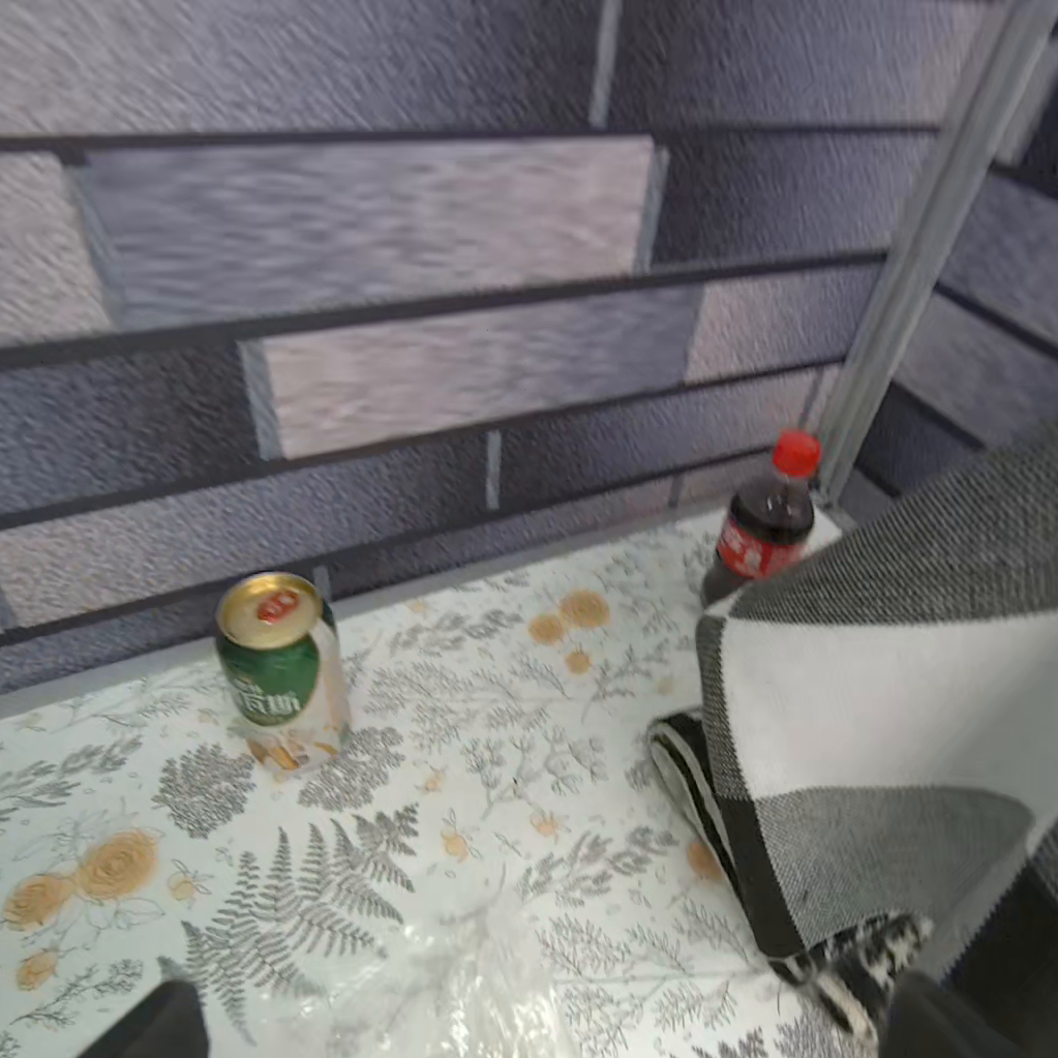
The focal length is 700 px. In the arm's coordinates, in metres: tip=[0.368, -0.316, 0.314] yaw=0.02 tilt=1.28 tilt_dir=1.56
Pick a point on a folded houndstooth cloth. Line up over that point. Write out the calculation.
Folded houndstooth cloth: at (860, 957)
Going straight down, the gripper lands: below the picture
Gap right in the picture ≈ 0.207 m
Gap up in the picture ≈ 0.123 m
Picture right, in the arm's axes = (cos(yaw), sin(yaw)) = (cos(0.02), sin(0.02)) = (1.000, 0.020)
Picture up, in the arm's axes = (-sin(yaw), cos(yaw)) = (-0.020, 1.000)
Move = gap right × picture right + gap up × picture up = 0.207 × (1.000, 0.020) + 0.123 × (-0.020, 1.000) = (0.205, 0.127) m
New position = tip + move = (0.368, -0.316) + (0.205, 0.127) = (0.573, -0.189) m
Distance to move = √(0.205² + 0.127²) = 0.241 m
Lined up to begin with (within 0.02 m)? 0.241 ≥ 0.02, so no
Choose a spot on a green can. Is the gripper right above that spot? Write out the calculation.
Green can: at (283, 668)
Going straight down, the gripper lands: below the picture
Gap right in the picture ≈ -0.117 m
Gap up in the picture ≈ 0.222 m
Picture right, in the arm's axes = (cos(yaw), sin(yaw)) = (cos(0.02), sin(0.02)) = (1.000, 0.020)
Picture up, in the arm's axes = (-sin(yaw), cos(yaw)) = (-0.020, 1.000)
Move = gap right × picture right + gap up × picture up = -0.117 × (1.000, 0.020) + 0.222 × (-0.020, 1.000) = (-0.121, 0.220) m
New position = tip + move = (0.368, -0.316) + (-0.121, 0.220) = (0.247, -0.096) m
Distance to move = √((-0.121)² + 0.220²) = 0.251 m
Lined up (within 0.02 m)? 0.251 ≥ 0.02, so no
